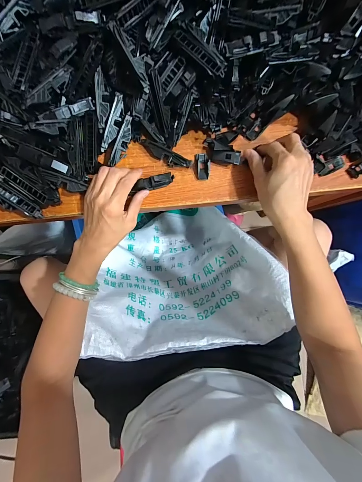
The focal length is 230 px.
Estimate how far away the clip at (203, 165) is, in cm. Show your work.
Edges: (202, 153), (204, 180)
Actual span ~ 4.1 cm
Apparent span = sqrt((204 - 202)**2 + (180 - 153)**2) = 27 px
Depth = focal length * actual span / apparent span = 230 * 4.1 / 27 = 34.9 cm
